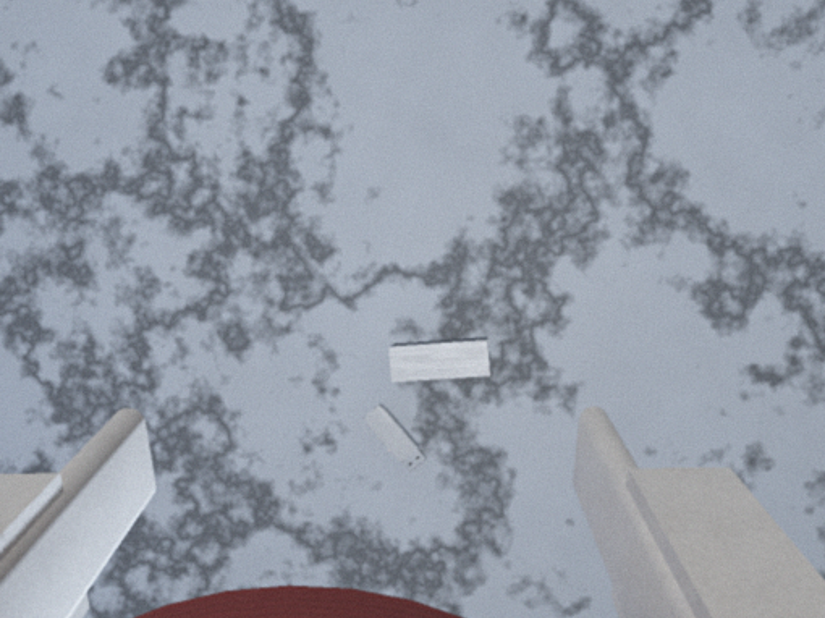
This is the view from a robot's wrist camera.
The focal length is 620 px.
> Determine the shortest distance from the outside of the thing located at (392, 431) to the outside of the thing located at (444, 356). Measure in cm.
2.0 centimetres.
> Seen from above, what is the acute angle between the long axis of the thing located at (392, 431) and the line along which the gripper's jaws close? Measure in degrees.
49°.
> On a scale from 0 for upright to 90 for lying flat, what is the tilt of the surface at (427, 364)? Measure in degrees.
90°.
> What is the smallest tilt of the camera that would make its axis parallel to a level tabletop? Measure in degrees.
82°.
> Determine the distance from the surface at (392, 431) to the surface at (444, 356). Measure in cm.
6.3 centimetres.
